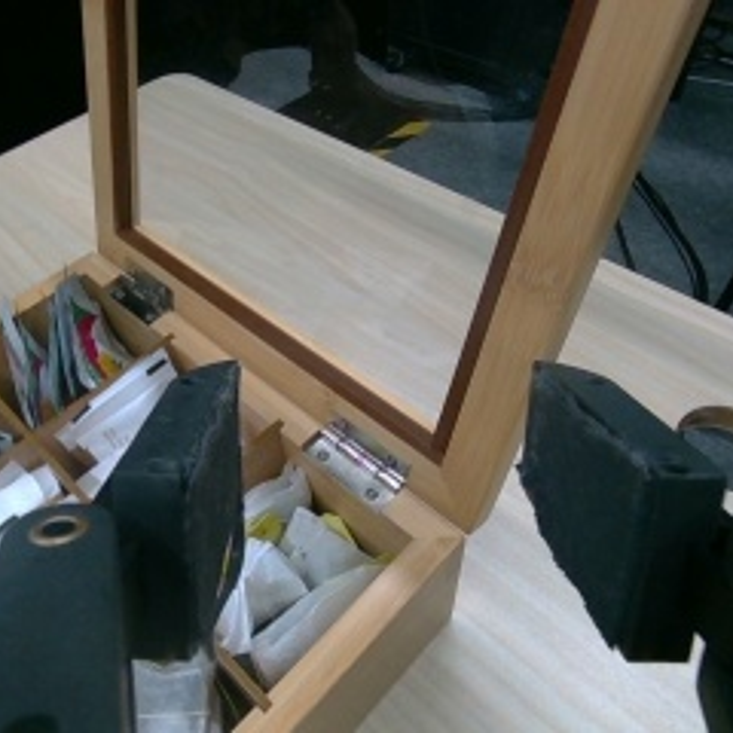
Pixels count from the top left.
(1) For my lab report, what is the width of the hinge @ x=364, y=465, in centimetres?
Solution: It's about 1.9 cm across.
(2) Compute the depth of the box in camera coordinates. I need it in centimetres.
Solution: About 25.2 cm from the camera.
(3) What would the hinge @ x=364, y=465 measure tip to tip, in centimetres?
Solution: Maybe 3.7 cm.
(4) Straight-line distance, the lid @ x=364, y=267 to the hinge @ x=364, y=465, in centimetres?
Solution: Just about 7.1 cm.
